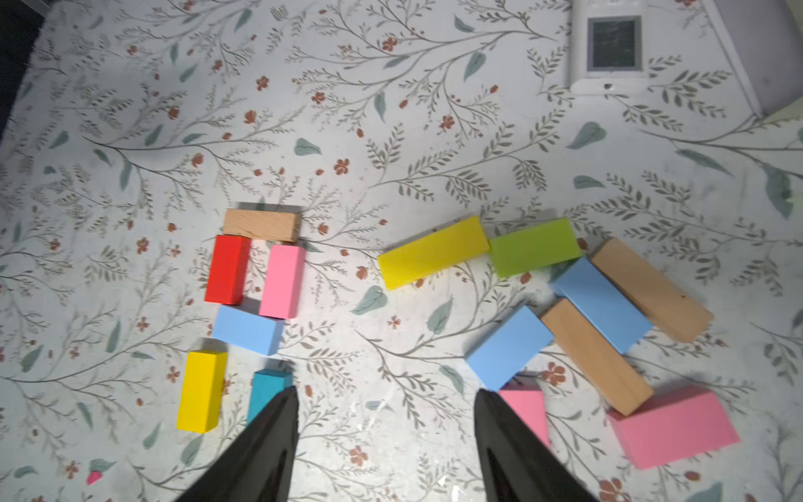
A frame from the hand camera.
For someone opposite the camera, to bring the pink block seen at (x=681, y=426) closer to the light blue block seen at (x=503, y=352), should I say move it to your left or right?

right

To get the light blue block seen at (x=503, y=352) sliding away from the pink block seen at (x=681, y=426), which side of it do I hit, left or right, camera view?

right

